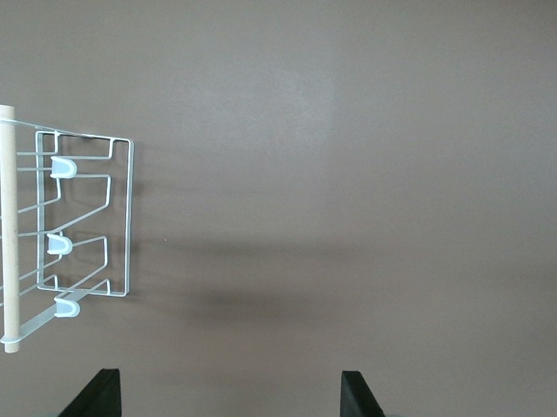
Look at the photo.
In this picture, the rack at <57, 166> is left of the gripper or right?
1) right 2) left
2
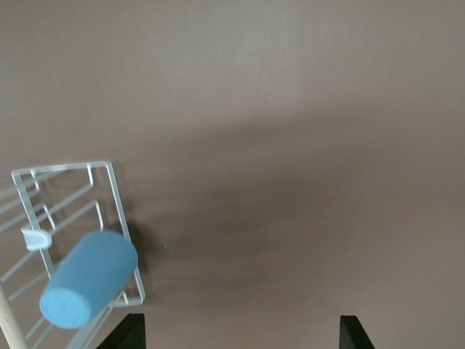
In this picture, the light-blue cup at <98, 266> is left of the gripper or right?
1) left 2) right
1
